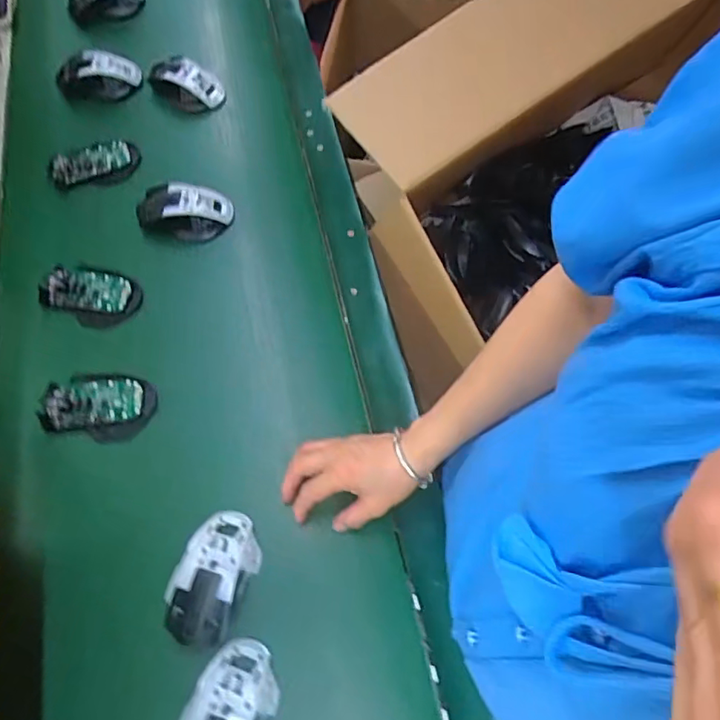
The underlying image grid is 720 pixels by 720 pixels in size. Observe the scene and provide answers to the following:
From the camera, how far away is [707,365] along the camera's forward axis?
0.18m

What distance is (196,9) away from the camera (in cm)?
118.6

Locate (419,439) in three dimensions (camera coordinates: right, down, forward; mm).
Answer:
(52, 70, 493)

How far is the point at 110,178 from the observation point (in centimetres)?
75.4

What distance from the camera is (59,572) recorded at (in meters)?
0.58

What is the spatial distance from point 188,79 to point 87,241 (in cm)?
27.4

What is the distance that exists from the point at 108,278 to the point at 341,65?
92.1 centimetres

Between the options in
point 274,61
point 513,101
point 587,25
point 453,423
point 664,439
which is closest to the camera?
point 664,439

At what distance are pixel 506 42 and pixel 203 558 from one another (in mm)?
920

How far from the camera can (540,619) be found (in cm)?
24.9

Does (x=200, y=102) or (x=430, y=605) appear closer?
(x=430, y=605)

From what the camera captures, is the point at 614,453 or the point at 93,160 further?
the point at 93,160

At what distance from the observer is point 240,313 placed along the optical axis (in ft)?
2.45

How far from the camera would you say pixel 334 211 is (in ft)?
2.37

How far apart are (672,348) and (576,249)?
80 millimetres

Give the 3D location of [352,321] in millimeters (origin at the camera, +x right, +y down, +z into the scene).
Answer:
(-9, -44, 642)

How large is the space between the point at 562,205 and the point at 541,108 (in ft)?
1.60

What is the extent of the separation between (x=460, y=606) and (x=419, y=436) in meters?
0.14

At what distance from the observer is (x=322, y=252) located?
2.317 ft

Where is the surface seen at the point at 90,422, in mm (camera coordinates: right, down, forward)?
(-282, 66, 588)

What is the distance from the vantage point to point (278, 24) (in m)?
0.88

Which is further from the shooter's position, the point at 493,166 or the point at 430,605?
the point at 493,166

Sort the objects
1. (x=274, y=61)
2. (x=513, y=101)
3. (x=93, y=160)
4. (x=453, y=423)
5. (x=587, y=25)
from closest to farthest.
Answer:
(x=453, y=423)
(x=93, y=160)
(x=274, y=61)
(x=587, y=25)
(x=513, y=101)
